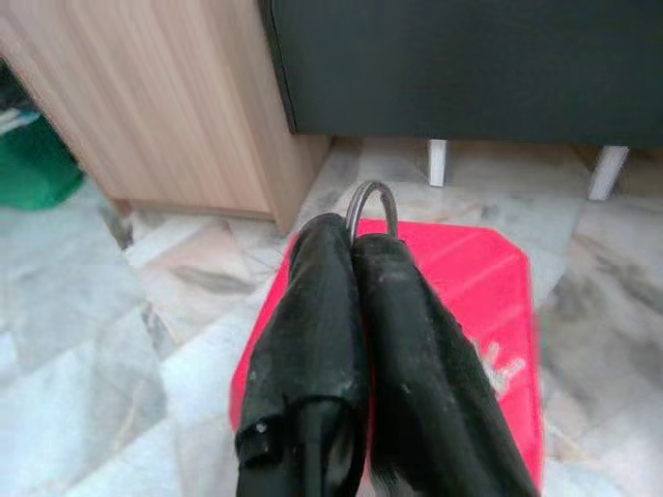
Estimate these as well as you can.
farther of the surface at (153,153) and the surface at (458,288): the surface at (153,153)
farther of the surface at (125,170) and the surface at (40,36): the surface at (125,170)
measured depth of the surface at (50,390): 0.916 m
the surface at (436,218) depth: 1.094 m
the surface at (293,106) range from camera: 1.001 m
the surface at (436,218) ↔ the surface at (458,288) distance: 0.703 m
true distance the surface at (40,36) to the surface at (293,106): 0.537 m
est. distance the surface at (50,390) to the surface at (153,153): 0.587 m
